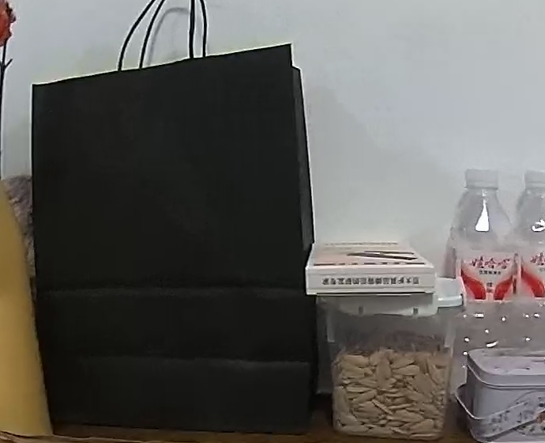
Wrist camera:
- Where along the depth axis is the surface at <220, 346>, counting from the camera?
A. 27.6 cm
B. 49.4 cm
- B. 49.4 cm
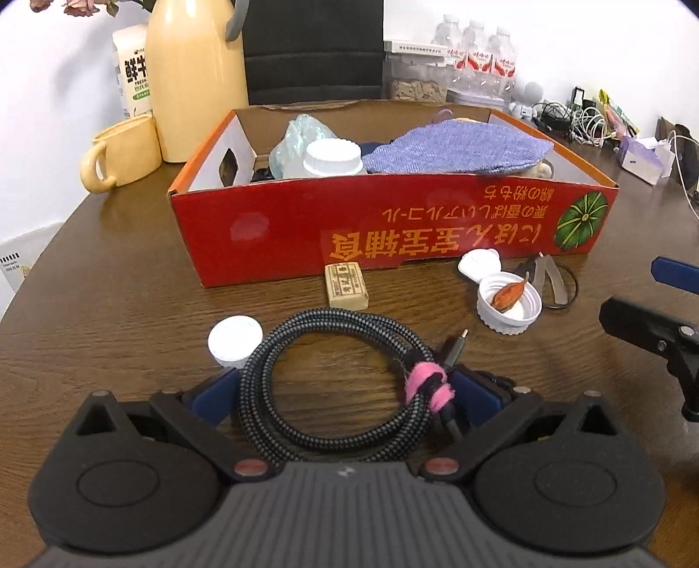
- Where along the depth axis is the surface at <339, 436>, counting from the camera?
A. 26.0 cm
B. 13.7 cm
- B. 13.7 cm
